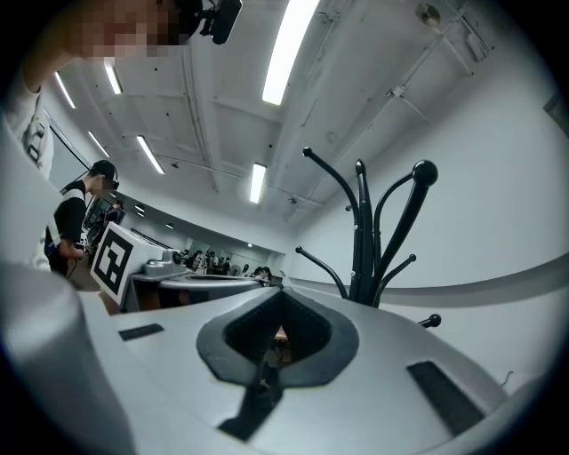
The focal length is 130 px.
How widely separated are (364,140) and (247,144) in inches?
75.70

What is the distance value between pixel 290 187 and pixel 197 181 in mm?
3003

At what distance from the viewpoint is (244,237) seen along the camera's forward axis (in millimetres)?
3736

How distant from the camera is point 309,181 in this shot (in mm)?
2628

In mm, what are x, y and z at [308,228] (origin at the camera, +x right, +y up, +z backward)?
(573, -140, -3262)

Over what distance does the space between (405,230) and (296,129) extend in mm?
2052

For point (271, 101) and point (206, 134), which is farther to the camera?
point (206, 134)

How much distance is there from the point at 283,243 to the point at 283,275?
0.917m

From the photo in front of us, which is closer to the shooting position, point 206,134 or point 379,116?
point 379,116

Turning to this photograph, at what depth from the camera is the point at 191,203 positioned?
3.546 metres

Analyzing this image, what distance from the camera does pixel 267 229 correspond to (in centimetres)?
395.4

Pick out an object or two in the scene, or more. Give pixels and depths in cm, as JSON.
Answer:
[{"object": "stand", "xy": [364, 239], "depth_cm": 23.7}]

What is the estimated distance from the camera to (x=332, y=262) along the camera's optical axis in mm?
1848

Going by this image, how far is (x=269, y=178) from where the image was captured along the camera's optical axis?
8.786ft

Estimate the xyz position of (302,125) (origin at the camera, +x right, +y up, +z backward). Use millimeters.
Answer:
(251, 1357, -1626)

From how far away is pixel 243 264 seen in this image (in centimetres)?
433.3

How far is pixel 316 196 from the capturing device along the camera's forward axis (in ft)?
8.766

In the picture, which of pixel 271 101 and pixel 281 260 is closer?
pixel 271 101
